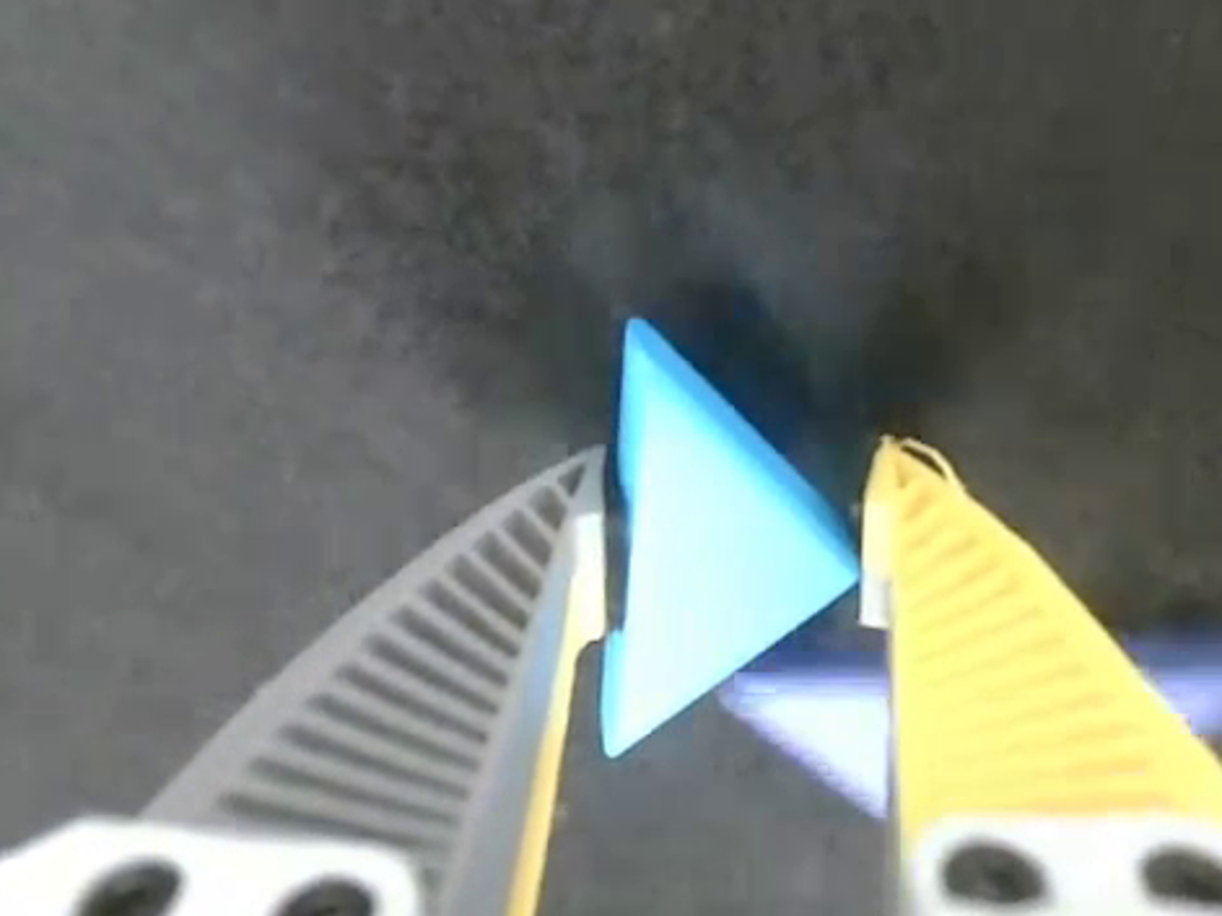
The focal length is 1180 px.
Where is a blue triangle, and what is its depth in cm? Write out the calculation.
Pixel: (743, 554)
Edge pixels: (628, 537), (851, 550)
Apparent span = √((851 - 628)² + (550 - 537)²) = 223 px
Real span ≈ 2.1 cm
Distance from the camera = focal length · real span / apparent span = 1180 · 2.1 / 223 = 11.1 cm
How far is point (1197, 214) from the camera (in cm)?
10.7
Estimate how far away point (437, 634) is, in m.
0.10
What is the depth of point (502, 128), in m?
0.10
